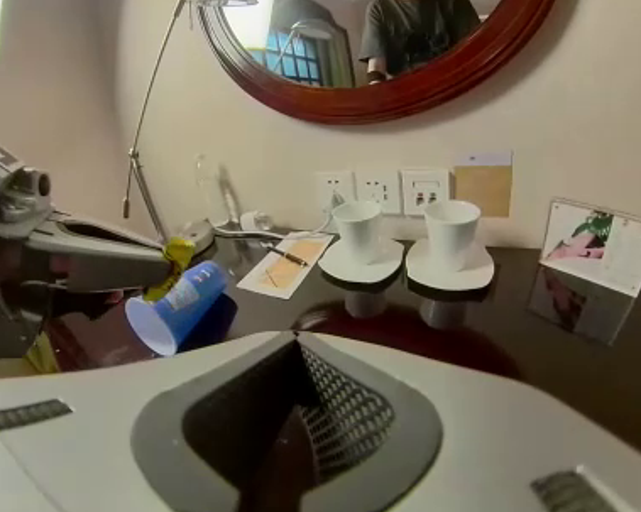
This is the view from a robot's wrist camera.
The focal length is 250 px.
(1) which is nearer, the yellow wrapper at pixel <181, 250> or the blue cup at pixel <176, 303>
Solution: the yellow wrapper
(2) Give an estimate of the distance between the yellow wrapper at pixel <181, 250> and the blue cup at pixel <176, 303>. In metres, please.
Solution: Straight line: 0.188 metres.
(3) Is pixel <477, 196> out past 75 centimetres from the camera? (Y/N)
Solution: N
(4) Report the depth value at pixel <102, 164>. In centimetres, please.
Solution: I'd estimate 82.2 centimetres.
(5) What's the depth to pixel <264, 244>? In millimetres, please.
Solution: Looks like 583 millimetres.
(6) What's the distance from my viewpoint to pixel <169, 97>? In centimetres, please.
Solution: Approximately 61.5 centimetres.
